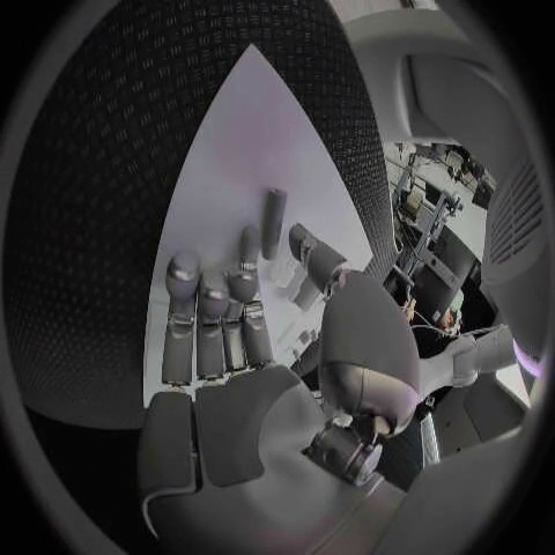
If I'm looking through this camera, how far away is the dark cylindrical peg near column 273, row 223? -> 12.3 centimetres
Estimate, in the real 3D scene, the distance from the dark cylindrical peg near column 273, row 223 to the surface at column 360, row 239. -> 19.2 centimetres
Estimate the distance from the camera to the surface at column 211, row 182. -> 9.2 centimetres
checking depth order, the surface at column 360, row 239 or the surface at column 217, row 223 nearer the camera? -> the surface at column 217, row 223
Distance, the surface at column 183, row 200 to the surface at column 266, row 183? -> 6.2 centimetres
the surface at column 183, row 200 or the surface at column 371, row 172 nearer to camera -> the surface at column 183, row 200
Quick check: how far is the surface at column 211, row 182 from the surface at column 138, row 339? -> 14.6 centimetres
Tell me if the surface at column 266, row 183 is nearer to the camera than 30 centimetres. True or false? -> true
